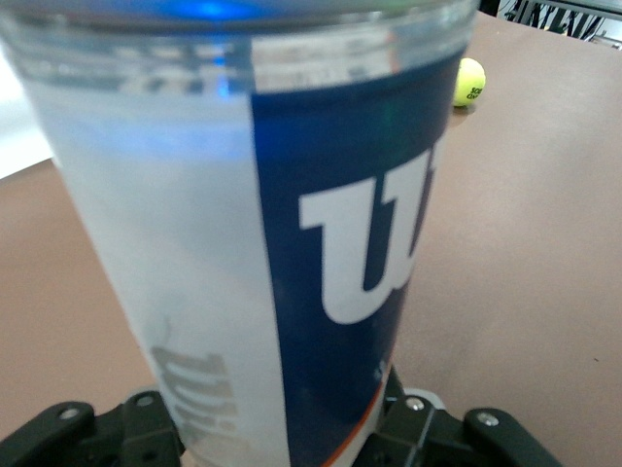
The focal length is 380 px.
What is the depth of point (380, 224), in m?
0.074
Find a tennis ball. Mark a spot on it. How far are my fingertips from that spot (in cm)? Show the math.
Where the fingertips would meet: pixel (290, 380), depth ≈ 16.4 cm
Tennis ball: pixel (471, 77), depth ≈ 54.6 cm
Forward = object depth - fingertip depth = 54.6 - 16.4 = 38.2 cm
Right of the fingertips ≈ 24.1 cm
Down from the fingertips ≈ -29.6 cm
Straight-line distance = √(forward² + right² + down²) = √(38.2² + 24.1² + (-29.6)²) = 54.0 cm
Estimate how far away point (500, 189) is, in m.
0.441
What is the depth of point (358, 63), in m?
0.063
